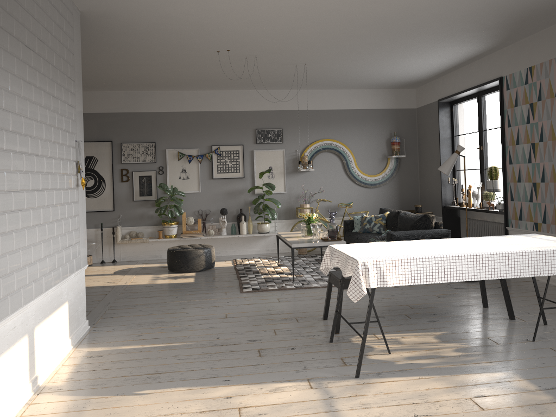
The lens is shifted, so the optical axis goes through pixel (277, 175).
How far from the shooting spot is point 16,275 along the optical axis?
9.50 feet

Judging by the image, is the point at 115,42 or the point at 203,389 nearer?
the point at 203,389

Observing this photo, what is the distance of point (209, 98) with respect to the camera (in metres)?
8.71

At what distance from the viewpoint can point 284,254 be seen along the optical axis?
8.62m

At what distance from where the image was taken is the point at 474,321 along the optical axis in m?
4.31

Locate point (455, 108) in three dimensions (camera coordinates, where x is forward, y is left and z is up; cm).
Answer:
(823, -304, 114)

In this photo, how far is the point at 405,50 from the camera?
20.9 feet

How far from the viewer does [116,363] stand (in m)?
3.59

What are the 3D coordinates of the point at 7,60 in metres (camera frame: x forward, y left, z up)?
(2.86, 1.61, 0.69)

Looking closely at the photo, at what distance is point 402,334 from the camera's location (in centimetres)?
404

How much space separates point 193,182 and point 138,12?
4317mm

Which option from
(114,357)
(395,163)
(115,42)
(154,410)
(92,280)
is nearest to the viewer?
(154,410)

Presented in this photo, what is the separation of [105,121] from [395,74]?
16.6 feet

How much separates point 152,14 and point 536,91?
4.54 m

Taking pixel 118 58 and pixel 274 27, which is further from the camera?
pixel 118 58

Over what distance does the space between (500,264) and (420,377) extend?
94 centimetres

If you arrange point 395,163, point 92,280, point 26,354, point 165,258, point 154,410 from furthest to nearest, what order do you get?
point 395,163
point 165,258
point 92,280
point 26,354
point 154,410

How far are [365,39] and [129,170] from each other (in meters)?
4.80

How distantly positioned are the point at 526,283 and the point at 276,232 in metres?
4.19

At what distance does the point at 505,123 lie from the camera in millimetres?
6460

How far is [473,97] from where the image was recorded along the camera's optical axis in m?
7.58

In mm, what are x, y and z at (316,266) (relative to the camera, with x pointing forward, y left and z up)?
(7232, -584, -1365)

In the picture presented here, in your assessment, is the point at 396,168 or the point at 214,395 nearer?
the point at 214,395
